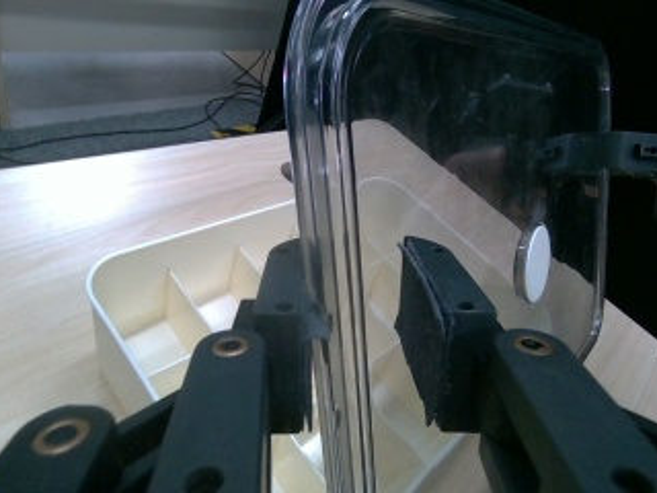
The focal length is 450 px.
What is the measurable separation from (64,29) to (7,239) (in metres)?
1.268

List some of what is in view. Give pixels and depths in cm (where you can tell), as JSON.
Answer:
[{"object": "tray", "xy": [146, 309], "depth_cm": 30.2}, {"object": "lid", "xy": [454, 132]}]

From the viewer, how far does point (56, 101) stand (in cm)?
146.6

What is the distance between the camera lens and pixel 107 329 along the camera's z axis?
226 millimetres

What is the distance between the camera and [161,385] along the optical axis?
0.874ft

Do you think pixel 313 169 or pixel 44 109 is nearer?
pixel 313 169

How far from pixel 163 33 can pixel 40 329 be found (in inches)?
58.74

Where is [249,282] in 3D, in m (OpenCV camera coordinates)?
(-0.060, 0.027, 0.336)

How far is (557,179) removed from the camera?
27.9cm

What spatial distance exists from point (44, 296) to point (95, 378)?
0.074 metres

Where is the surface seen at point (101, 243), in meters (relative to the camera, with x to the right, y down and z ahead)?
(-0.183, -0.002, 0.352)

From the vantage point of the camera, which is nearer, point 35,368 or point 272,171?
point 35,368

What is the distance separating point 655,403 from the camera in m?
0.459

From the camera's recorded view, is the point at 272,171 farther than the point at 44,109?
No

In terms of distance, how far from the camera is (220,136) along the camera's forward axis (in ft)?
5.522

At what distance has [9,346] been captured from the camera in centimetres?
27.0

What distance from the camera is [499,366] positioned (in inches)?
2.64

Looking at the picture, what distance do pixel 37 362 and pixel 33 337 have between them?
0.019 metres
